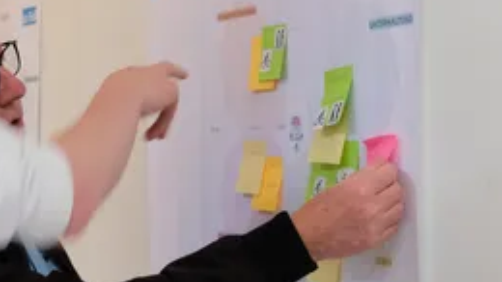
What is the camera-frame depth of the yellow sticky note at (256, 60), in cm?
138.5
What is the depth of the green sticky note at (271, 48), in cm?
135.1
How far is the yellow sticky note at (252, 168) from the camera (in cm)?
139.5
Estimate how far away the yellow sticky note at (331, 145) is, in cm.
125.5
